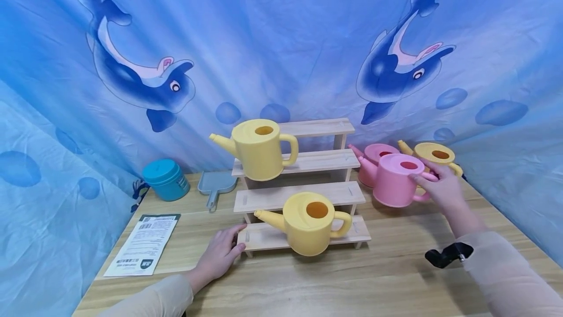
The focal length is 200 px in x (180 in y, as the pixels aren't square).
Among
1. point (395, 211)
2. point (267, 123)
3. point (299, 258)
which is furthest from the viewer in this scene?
point (395, 211)

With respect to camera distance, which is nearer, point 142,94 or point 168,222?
point 142,94

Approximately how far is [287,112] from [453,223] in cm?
46.2

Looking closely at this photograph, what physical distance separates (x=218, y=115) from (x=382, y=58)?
1.450ft

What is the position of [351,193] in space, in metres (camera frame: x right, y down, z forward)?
(0.153, 0.092, 0.477)

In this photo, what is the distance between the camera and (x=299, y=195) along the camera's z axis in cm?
39.5

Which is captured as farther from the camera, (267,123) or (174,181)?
(174,181)

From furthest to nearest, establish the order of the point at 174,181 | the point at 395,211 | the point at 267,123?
the point at 174,181, the point at 395,211, the point at 267,123

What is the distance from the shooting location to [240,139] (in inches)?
15.29

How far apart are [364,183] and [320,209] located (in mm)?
308

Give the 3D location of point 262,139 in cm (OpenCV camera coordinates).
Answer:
(-4.5, -4.0, 39.2)

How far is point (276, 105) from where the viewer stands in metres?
0.56

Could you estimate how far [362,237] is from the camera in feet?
1.48

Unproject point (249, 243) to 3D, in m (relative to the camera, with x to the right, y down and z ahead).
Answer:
(-0.082, 0.211, 0.456)

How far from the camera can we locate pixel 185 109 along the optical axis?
541mm

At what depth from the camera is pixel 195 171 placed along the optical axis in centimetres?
73.2

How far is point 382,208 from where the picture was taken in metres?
0.56

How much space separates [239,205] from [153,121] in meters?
0.36

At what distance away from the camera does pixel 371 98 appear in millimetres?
558

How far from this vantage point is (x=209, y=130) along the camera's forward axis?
1.979 feet

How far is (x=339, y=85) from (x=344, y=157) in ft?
0.66

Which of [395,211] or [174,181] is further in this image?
[174,181]

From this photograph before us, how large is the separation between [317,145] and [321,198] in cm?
32.6
